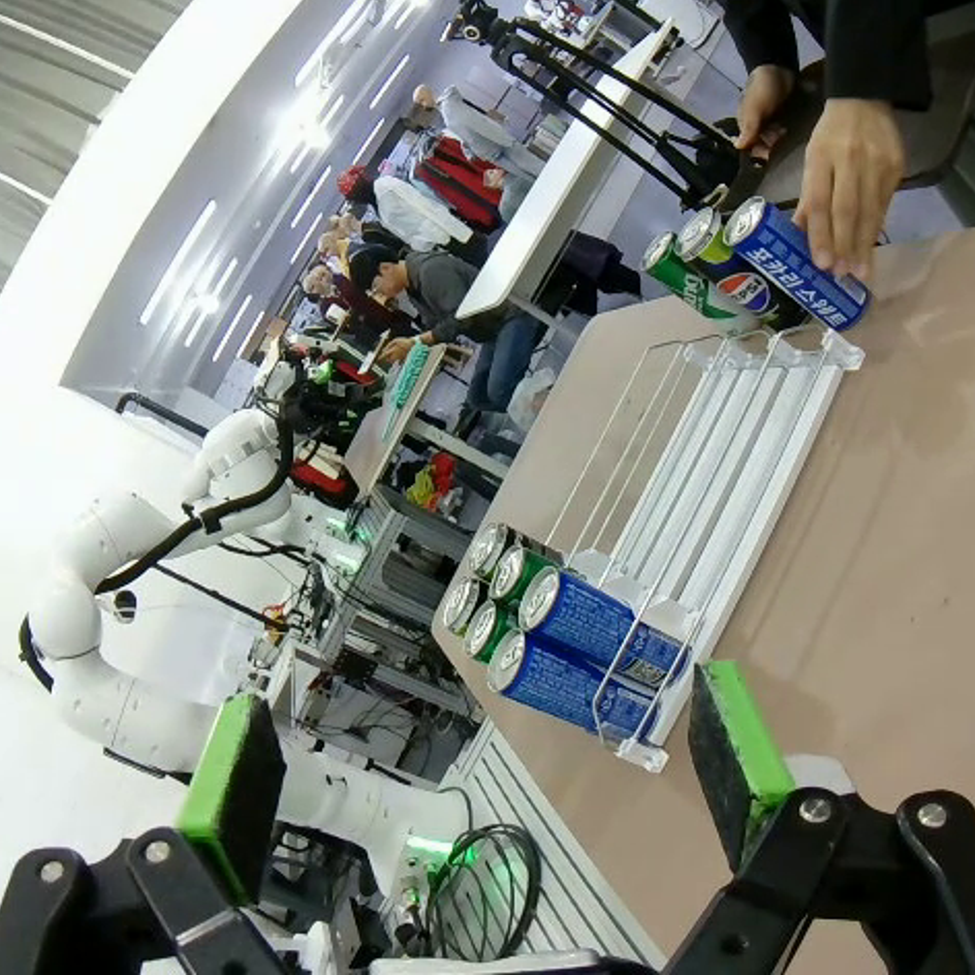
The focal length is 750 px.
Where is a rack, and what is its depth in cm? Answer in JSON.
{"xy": [717, 416], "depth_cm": 72.0}
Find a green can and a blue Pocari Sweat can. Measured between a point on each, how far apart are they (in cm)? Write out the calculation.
Green can: at (521, 562), depth ≈ 62.2 cm
Blue Pocari Sweat can: at (529, 674), depth ≈ 53.4 cm
Offset across the image ≈ 7.4 cm
Depth offset = 62.2 − 53.4 = 8.8 cm
Distance = √(offset across the image² + depth offset²) = √(7.4² + 8.8²) = 11.5 cm
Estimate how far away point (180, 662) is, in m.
2.993
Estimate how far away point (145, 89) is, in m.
3.521
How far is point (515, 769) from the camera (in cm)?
104.5
